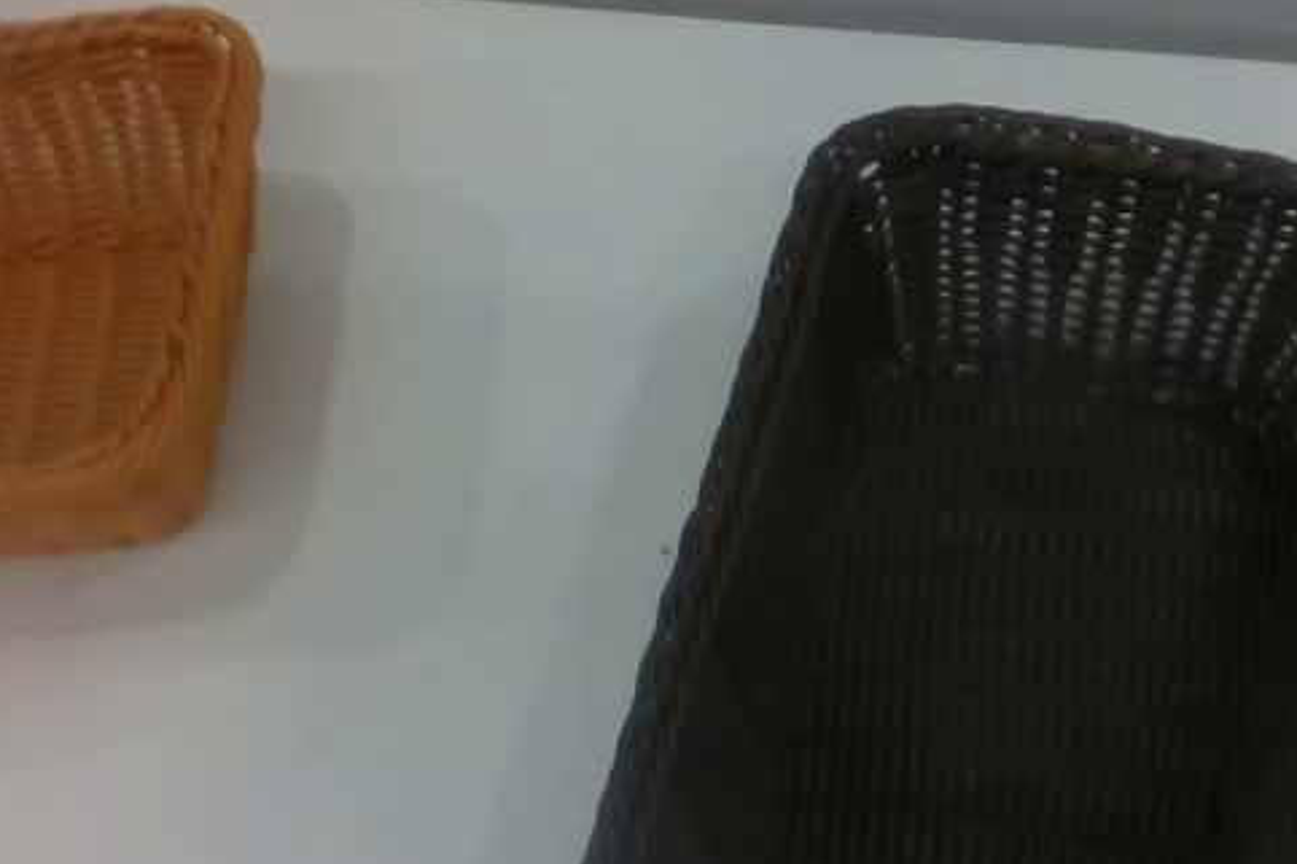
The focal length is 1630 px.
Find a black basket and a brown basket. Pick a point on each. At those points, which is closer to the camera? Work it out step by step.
Black basket: pixel (1061, 620), depth ≈ 52.1 cm
Brown basket: pixel (79, 152), depth ≈ 61.3 cm
Depths: 52.1 < 61.3
Closer to the camera: black basket
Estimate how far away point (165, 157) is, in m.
0.613
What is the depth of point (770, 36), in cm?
68.6
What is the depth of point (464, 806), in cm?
51.9
